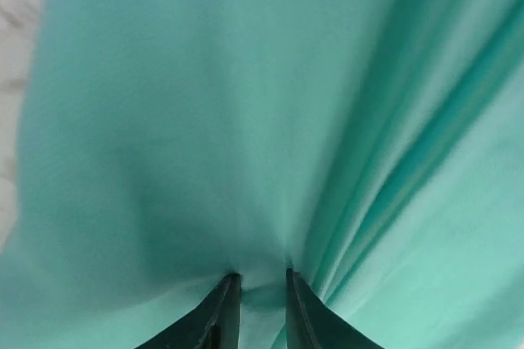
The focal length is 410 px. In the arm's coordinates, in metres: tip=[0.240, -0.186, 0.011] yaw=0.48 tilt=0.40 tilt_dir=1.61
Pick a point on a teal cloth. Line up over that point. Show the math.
Teal cloth: at (383, 136)
Spot straight below the gripper: (257, 276)
Gap right in the image ≈ 0.039 m
Gap up in the image ≈ 0.052 m
Image right, in the arm's axes = (cos(yaw), sin(yaw)) = (cos(0.48), sin(0.48)) = (0.887, 0.462)
Image up, in the arm's axes = (-sin(yaw), cos(yaw)) = (-0.462, 0.887)
Move = gap right · image right + gap up · image up = 0.039 · (0.887, 0.462) + 0.052 · (-0.462, 0.887) = (0.011, 0.064) m
Target = tip + move = (0.240, -0.186) + (0.011, 0.064) = (0.251, -0.122) m
Distance to move = √(0.011² + 0.064²) = 0.065 m
Lined up already (within 0.02 m)? 0.065 ≥ 0.02, so no
